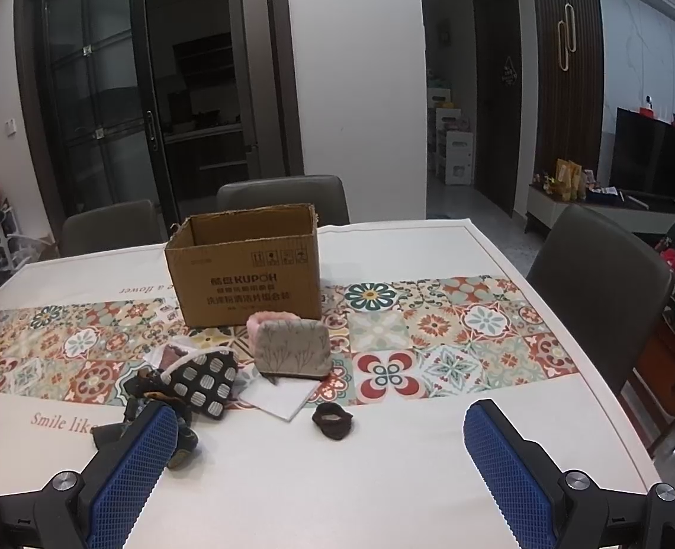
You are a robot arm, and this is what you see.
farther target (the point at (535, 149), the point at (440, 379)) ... The point at (535, 149)
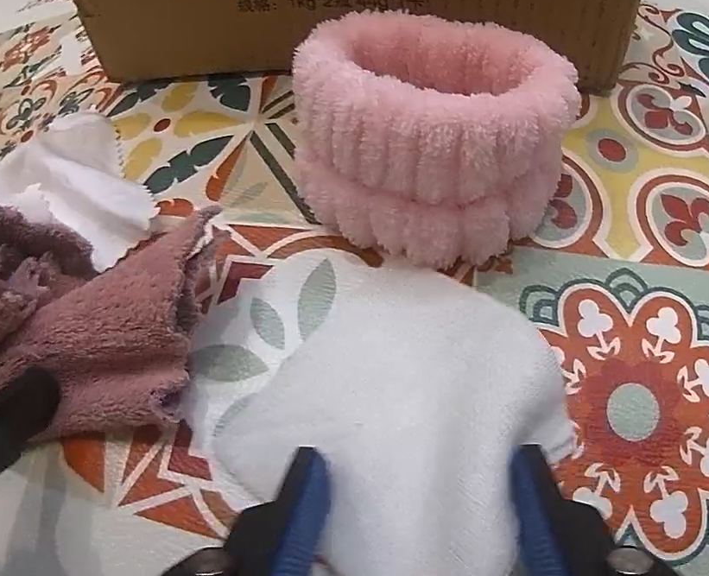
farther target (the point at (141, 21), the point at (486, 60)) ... The point at (141, 21)
